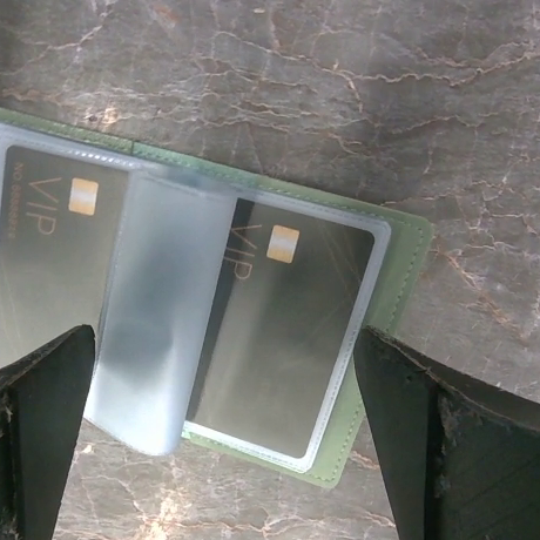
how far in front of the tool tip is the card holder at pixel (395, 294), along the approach 2.2 cm
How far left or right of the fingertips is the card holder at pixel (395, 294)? right 6.4 cm
